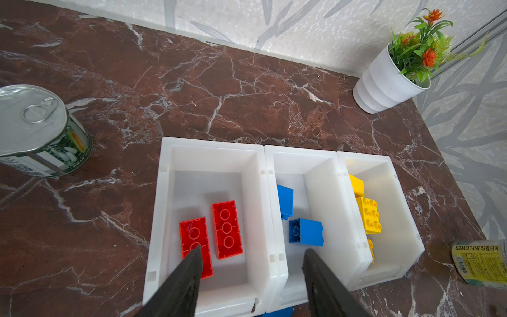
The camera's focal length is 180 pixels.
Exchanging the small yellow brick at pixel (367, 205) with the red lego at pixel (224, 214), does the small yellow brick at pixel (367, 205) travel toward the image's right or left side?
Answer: left
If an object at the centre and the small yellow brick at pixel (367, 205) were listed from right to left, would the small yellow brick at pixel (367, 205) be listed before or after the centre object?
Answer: before
